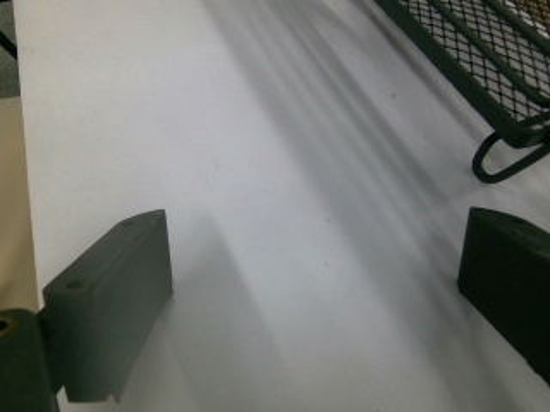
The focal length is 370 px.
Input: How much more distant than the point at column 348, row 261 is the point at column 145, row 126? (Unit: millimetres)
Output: 30 mm
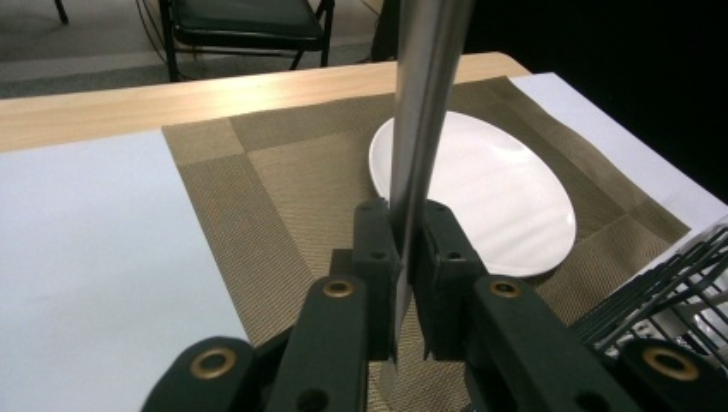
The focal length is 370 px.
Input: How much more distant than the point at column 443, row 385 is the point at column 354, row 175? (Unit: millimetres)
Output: 100 mm
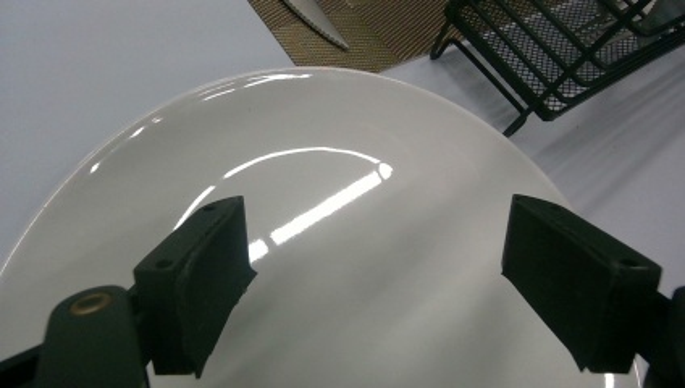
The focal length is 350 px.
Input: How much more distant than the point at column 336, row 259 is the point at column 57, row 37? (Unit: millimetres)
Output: 24 mm
